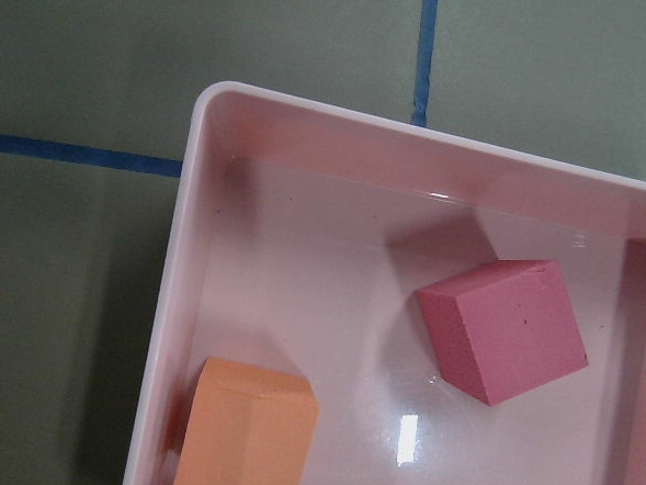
How far away from the viewer does the point at [197, 393] sit in millimetres? Roughly is fine.
Answer: 244 mm
If I'm looking through this camera, how far away is the point at [423, 40] in millimetres? Roughly is fine.
Answer: 333 mm
Please report the distance between the lens and the point at [548, 390]. Measure in millimetres. Roughly is fine.
Answer: 341 mm
For this image, determine the depth of the point at [497, 207]. Measure in millimetres. Roughly is fine.
Answer: 330 mm
Depth of the point at [319, 57] from the viewer in millimetres? Roughly is fine.
Answer: 321 mm
